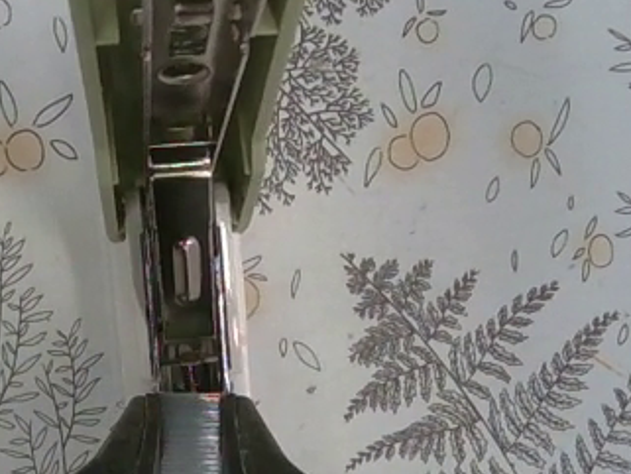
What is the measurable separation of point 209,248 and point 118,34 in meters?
0.056

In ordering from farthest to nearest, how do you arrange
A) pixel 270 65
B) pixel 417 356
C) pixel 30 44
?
1. pixel 417 356
2. pixel 30 44
3. pixel 270 65

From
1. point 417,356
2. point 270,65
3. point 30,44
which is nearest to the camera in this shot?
point 270,65

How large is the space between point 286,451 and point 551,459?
0.069 metres

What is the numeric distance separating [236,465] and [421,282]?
10.1 centimetres

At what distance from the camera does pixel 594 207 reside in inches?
7.98

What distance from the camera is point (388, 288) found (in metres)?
0.192

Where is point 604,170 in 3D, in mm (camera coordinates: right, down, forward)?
(70, -16, 203)

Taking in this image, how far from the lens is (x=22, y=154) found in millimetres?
174

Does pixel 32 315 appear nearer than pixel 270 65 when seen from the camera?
No

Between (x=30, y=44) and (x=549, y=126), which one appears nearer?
(x=30, y=44)

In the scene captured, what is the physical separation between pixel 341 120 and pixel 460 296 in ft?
0.170

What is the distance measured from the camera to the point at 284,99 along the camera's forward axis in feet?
0.610

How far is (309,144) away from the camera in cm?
18.8

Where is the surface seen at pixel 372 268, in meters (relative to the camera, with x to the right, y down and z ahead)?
(0.013, 0.008, 0.191)

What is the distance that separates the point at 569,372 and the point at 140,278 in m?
0.112

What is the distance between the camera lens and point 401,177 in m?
0.192

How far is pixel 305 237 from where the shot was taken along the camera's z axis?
0.188 metres

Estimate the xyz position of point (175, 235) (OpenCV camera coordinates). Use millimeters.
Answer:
(-26, 0, 142)

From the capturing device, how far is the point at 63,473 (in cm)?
17.7

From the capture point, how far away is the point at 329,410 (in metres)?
0.190

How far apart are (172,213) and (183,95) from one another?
2.9 centimetres

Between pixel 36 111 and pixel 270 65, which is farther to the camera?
pixel 36 111
